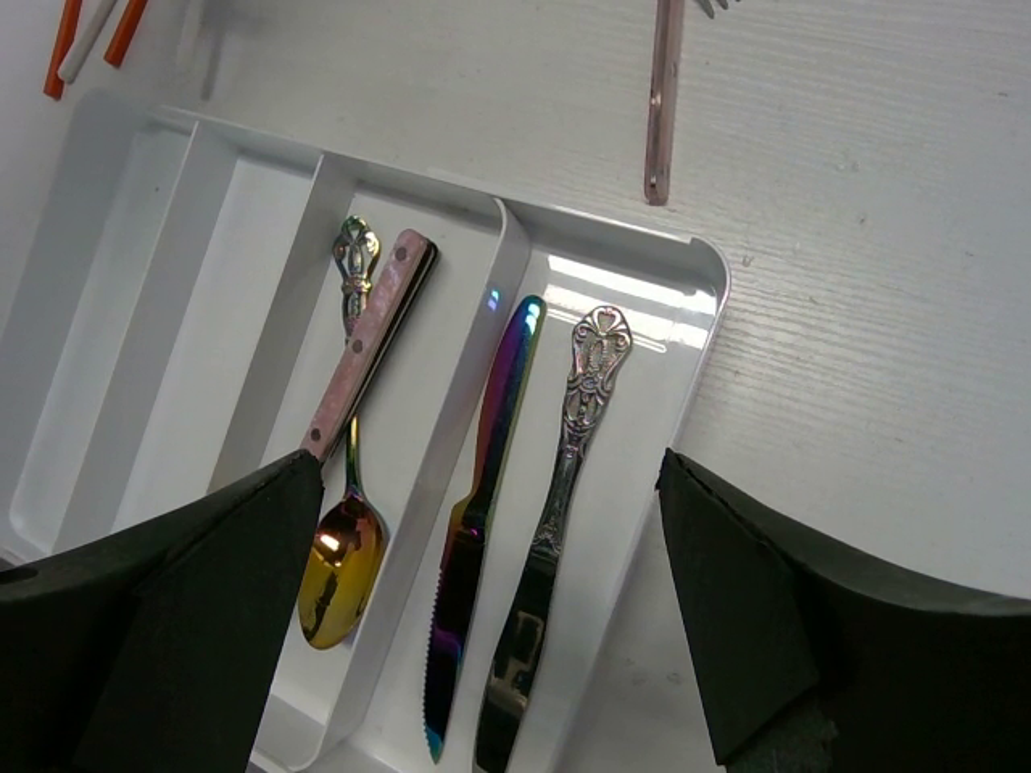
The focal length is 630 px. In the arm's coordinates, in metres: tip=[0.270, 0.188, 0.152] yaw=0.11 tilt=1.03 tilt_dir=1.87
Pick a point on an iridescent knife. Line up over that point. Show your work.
Iridescent knife: at (503, 395)
Going straight down, the gripper lands at: (593, 468)
Gap right in the picture: about -0.041 m
Gap up in the picture: about 0.033 m
Picture right, in the arm's axes = (cos(yaw), sin(yaw)) = (cos(0.11), sin(0.11)) = (0.994, 0.110)
Picture up, in the arm's axes = (-sin(yaw), cos(yaw)) = (-0.110, 0.994)
Move = gap right * picture right + gap up * picture up = -0.041 * (0.994, 0.110) + 0.033 * (-0.110, 0.994) = (-0.044, 0.028) m
Target = tip + move = (0.270, 0.188) + (-0.044, 0.028) = (0.226, 0.216) m
Length of the move = sqrt((-0.044)^2 + 0.028^2) = 0.052 m
Lined up before the move (within 0.02 m)? 0.052 >= 0.02, so no
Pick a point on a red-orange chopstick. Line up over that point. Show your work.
Red-orange chopstick: at (55, 60)
Going straight down, the gripper lands at: (593, 468)
Gap right in the picture: about -0.336 m
Gap up in the picture: about 0.250 m
Picture right, in the arm's axes = (cos(yaw), sin(yaw)) = (cos(0.11), sin(0.11)) = (0.994, 0.110)
Picture up, in the arm's axes = (-sin(yaw), cos(yaw)) = (-0.110, 0.994)
Move = gap right * picture right + gap up * picture up = -0.336 * (0.994, 0.110) + 0.250 * (-0.110, 0.994) = (-0.361, 0.212) m
Target = tip + move = (0.270, 0.188) + (-0.361, 0.212) = (-0.091, 0.400) m
Length of the move = sqrt((-0.361)^2 + 0.212^2) = 0.419 m
Lined up before the move (within 0.02 m)? 0.419 >= 0.02, so no
